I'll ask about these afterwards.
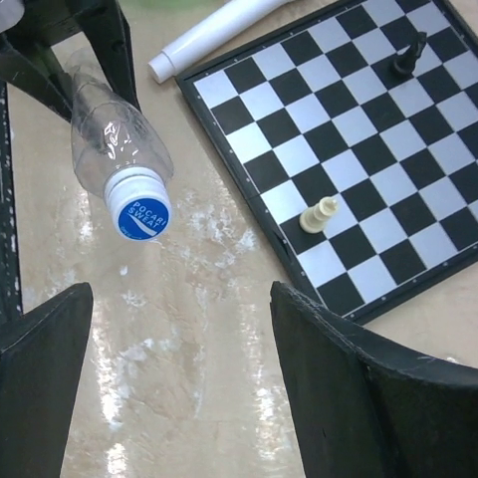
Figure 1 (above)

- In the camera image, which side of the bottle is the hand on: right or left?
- right
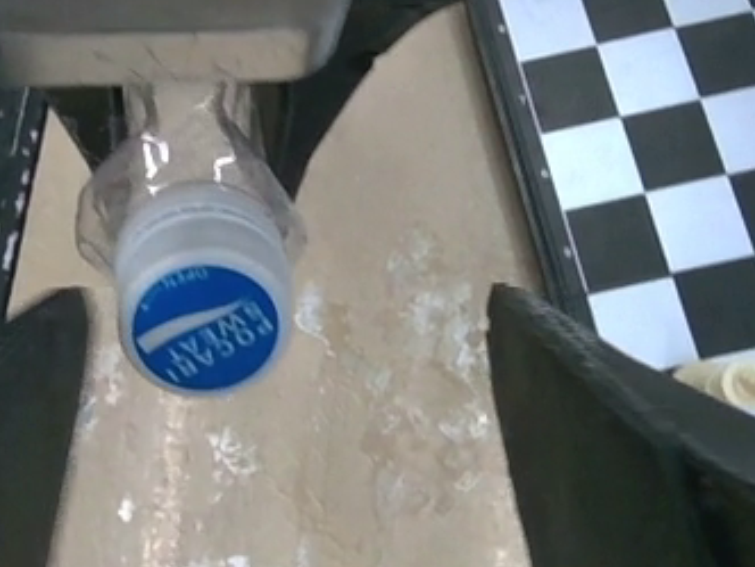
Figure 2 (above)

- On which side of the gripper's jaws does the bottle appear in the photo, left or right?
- left
